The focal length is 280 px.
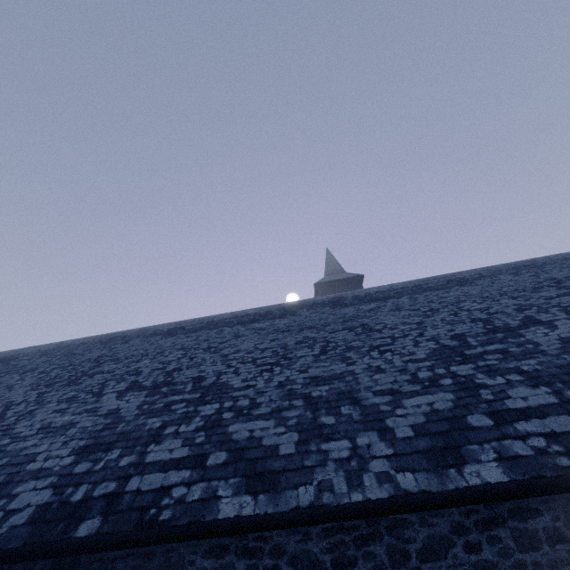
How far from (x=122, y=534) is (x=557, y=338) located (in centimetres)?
905

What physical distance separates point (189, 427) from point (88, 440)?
88.4 inches

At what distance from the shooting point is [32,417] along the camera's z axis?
291 inches

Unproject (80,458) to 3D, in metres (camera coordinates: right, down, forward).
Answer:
(-4.03, 3.41, 5.62)

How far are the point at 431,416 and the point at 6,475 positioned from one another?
813 centimetres

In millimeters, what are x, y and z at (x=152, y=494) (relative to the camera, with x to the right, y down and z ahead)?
(-2099, 3329, 4523)

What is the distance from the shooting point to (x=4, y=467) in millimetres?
5781

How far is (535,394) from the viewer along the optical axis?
16.4 feet

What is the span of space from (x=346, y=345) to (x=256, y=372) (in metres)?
2.69

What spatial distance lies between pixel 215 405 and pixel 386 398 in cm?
372

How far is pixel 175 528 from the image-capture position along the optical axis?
12.9 feet

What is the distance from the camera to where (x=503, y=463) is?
155 inches

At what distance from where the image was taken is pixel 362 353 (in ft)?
25.0

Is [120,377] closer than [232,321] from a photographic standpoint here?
Yes

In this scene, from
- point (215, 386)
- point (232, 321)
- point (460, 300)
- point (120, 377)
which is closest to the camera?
point (215, 386)

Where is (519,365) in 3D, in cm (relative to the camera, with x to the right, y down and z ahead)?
(478, 164, 581)

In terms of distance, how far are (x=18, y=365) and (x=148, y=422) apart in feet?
30.6

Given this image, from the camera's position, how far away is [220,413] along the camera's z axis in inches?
243

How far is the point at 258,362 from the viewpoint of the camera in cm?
823

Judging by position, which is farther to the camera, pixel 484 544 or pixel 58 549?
pixel 58 549

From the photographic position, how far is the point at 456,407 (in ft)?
16.6

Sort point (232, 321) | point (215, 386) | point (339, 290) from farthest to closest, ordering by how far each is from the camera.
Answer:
point (339, 290) > point (232, 321) > point (215, 386)

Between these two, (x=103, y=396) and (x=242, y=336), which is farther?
(x=242, y=336)
